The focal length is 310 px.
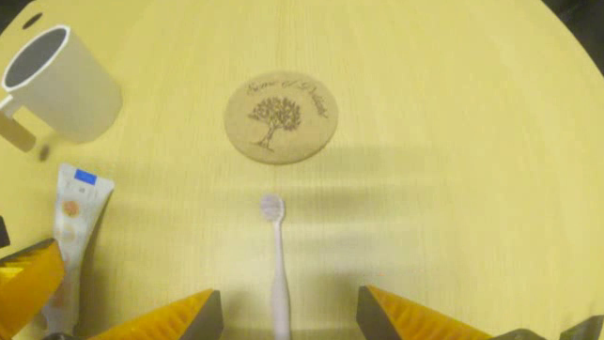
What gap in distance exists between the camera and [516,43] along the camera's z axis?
0.286m

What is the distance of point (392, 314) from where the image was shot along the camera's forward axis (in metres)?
0.119

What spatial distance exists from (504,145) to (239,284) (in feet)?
0.877

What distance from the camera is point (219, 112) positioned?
0.266m

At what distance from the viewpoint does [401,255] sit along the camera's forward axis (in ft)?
0.687

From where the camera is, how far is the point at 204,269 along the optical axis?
21.1 cm

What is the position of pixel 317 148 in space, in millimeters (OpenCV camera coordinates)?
(13, -19, 247)

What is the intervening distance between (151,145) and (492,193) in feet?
1.010

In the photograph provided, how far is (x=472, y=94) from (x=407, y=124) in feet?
0.291

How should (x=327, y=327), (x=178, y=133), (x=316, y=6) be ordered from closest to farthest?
(x=327, y=327) < (x=178, y=133) < (x=316, y=6)

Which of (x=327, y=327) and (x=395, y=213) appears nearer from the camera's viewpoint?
(x=327, y=327)

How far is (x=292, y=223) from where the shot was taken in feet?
0.736

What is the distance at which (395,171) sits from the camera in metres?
0.236

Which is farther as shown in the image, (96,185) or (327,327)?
(96,185)

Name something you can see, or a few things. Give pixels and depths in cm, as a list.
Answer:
- coaster (281, 116): 25.8 cm
- tube (72, 233): 18.3 cm
- cup (62, 84): 17.6 cm
- desk (440, 186): 22.8 cm
- pale pink toothbrush (281, 294): 19.8 cm

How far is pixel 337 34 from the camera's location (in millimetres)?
298

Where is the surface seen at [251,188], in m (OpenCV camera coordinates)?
(-0.040, 0.017, 0.236)
